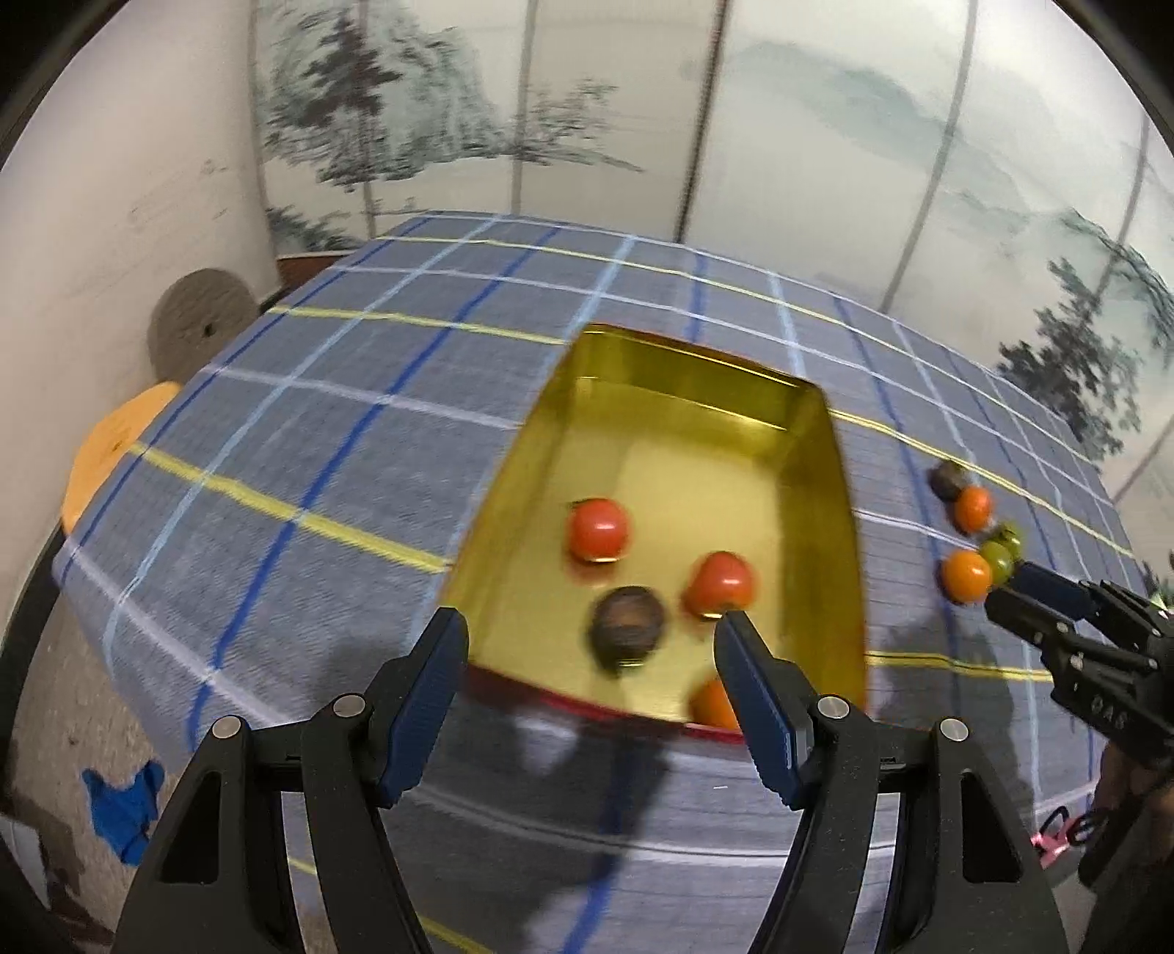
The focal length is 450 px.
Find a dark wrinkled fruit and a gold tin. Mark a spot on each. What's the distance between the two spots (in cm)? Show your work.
Dark wrinkled fruit: at (624, 623), depth: about 18.4 cm
Gold tin: at (682, 448), depth: about 28.8 cm
Gap across the image: about 9.6 cm
Depth gap = 28.8 - 18.4 = 10.4 cm
Total distance = sqrt(gap across the image^2 + depth gap^2) = sqrt(9.6^2 + 10.4^2) = 14.2 cm
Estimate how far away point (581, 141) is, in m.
0.796
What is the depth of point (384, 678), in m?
0.080
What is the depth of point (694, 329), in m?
0.396
